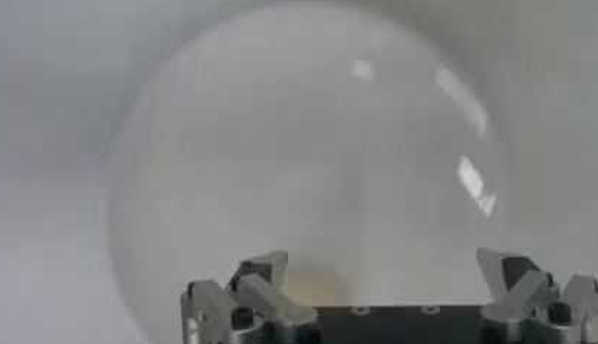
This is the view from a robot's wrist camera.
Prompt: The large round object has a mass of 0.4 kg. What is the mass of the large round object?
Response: The large round object has a mass of 0.4 kg.

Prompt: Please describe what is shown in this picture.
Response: A metallic and black gripper is seen in front of a large, round, shiny, pale object, with a blurred beige shape partly hidden behind the gripper.

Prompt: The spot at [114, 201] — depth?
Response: 35.5cm

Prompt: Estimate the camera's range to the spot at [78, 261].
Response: 37.0cm

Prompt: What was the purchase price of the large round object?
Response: The photo cannot tell.

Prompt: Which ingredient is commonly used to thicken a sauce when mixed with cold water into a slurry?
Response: Cornstarch.

